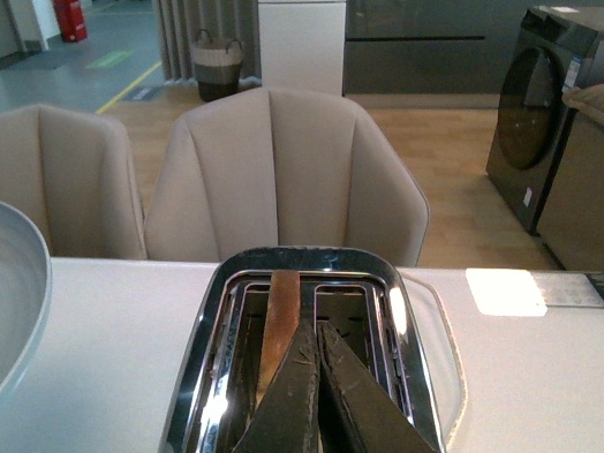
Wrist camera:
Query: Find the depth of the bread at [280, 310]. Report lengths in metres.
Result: 0.270 m
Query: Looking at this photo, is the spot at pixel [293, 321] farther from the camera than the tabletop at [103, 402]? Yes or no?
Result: no
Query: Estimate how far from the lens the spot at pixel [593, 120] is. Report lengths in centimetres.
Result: 169.9 cm
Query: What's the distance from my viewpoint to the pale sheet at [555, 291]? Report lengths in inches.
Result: 25.3 in
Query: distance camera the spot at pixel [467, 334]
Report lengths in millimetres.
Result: 573 mm
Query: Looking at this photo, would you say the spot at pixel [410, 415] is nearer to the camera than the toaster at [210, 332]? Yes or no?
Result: yes
